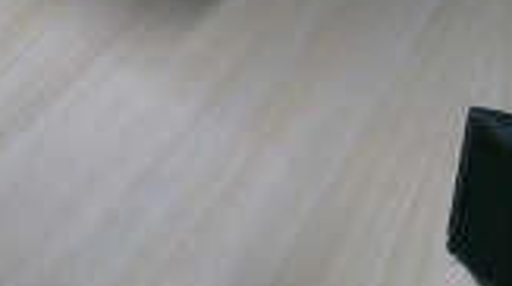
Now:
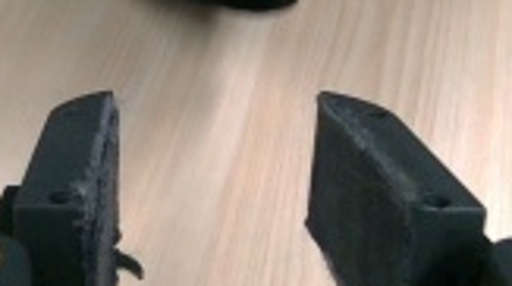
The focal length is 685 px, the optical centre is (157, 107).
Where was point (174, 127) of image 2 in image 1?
out of view
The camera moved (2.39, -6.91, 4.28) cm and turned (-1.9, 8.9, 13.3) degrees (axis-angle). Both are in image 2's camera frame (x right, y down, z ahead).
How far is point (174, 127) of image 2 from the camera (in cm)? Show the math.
Same point in image 1: out of view, so can't triangulate
Estimated depth ~ 21.4 cm
